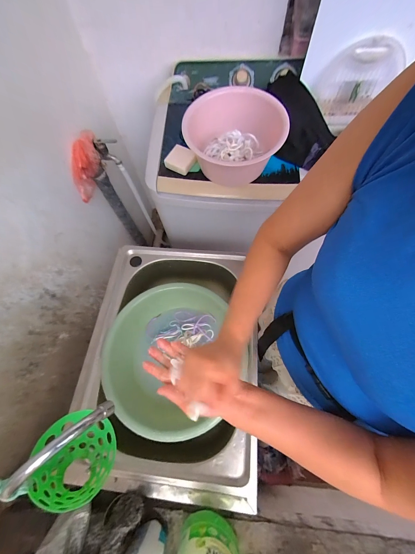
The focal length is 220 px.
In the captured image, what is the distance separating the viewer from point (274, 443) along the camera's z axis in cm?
29.6

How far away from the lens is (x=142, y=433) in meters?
0.508

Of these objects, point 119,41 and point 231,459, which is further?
point 119,41

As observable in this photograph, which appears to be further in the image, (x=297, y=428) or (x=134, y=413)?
(x=134, y=413)

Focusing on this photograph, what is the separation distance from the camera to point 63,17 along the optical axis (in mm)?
669

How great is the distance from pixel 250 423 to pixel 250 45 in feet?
3.339

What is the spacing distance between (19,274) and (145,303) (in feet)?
1.047

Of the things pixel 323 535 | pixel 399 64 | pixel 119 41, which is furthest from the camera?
pixel 119 41

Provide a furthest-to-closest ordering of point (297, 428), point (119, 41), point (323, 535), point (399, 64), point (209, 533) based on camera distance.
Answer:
1. point (119, 41)
2. point (399, 64)
3. point (323, 535)
4. point (209, 533)
5. point (297, 428)

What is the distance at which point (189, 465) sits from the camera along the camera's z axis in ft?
1.639

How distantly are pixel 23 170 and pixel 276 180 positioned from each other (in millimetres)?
687

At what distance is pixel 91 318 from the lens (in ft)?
2.775

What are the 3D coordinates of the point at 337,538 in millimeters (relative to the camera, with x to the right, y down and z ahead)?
(269, 541, 452)

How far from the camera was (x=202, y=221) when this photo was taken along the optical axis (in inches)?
28.91

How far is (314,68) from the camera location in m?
0.634

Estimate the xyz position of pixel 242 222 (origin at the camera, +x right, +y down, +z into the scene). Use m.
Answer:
(0.114, -0.177, 0.706)

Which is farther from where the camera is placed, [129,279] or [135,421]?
[129,279]

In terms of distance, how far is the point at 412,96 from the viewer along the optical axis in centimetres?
17.7

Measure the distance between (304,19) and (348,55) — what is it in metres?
0.168

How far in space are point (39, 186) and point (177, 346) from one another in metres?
0.596

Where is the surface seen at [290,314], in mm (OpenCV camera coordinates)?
(159, 71, 418)

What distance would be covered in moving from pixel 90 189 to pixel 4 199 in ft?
1.011

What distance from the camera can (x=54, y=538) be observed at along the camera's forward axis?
409mm
